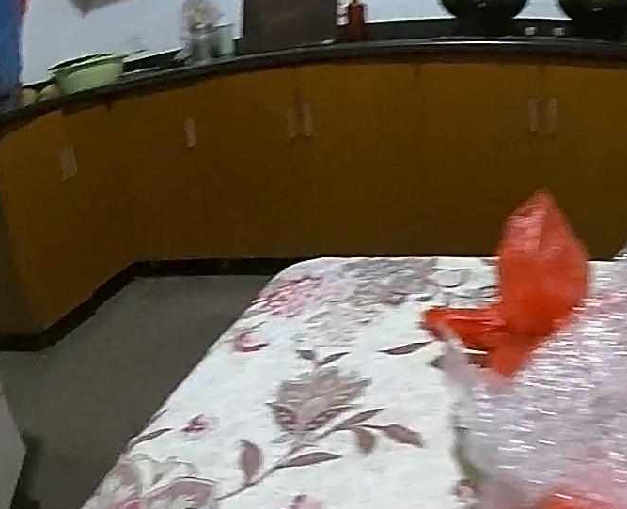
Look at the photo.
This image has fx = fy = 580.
Let me know the depth of the spot at (197, 278). Report lengths in inches. Answer in JSON.
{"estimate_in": 86.2}
Are the camera and the spot at (601, 27) separated by more than 100 in? Answer in JSON.
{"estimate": false}
Give me the depth of the spot at (167, 71). Report lengths in inches. Answer in JSON.
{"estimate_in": 76.7}
Could you estimate how far the spot at (581, 467) is from the camera? Report lengths in inches. Answer in JSON.
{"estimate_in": 8.7}
i need the depth for the spot at (556, 472)
Report lengths in inches. Answer in JSON.
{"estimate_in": 8.8}
What depth does the camera see the spot at (161, 437) at? Report lengths in inches. Answer in JSON.
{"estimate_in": 15.5}
Let me check the distance from the spot at (601, 27) to the spot at (197, 278). Report lengths in inches. Answer in JSON.
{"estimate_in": 66.5}
For this image, determine the depth of the spot at (445, 429). Report lengths in inches. Answer in JSON.
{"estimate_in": 14.0}
